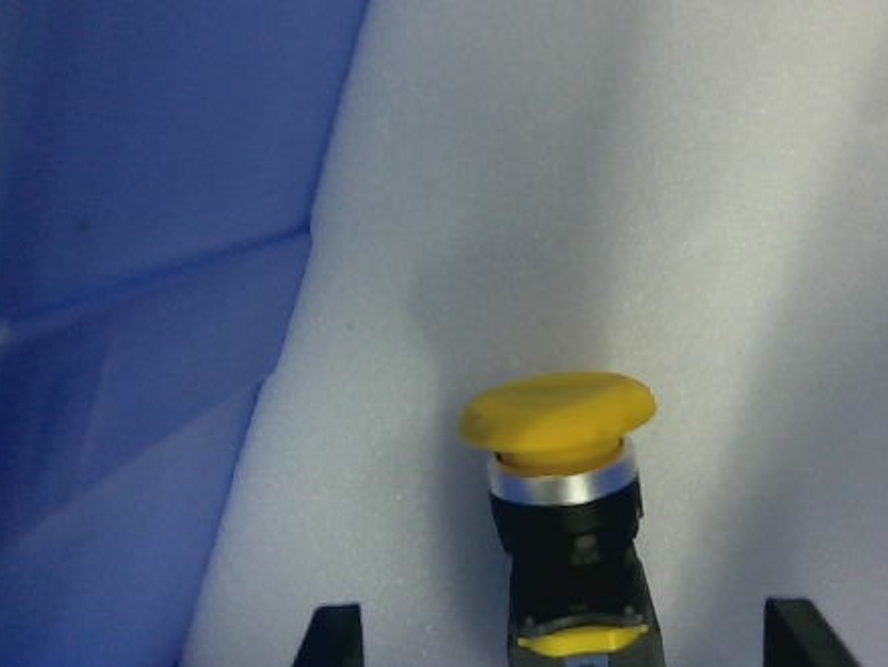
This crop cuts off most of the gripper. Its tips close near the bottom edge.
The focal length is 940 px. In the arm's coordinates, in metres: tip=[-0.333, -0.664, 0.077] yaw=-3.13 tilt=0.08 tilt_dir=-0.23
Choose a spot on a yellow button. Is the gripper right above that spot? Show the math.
Yellow button: pixel (556, 422)
Where the gripper would land: (561, 609)
Gap right in the picture: about -0.001 m
Gap up in the picture: about 0.034 m
Picture right, in the arm's axes = (cos(yaw), sin(yaw)) = (cos(-3.13), sin(-3.13)) = (-1.000, -0.012)
Picture up, in the arm's axes = (-sin(yaw), cos(yaw)) = (0.012, -1.000)
Move = gap right * picture right + gap up * picture up = -0.001 * (-1.000, -0.012) + 0.034 * (0.012, -1.000) = (0.001, -0.034) m
Goal = tip + move = (-0.333, -0.664) + (0.001, -0.034) = (-0.332, -0.698) m
Distance to move = sqrt(0.001^2 + (-0.034)^2) = 0.034 m
Lined up (within 0.02 m)? 0.034 >= 0.02, so no
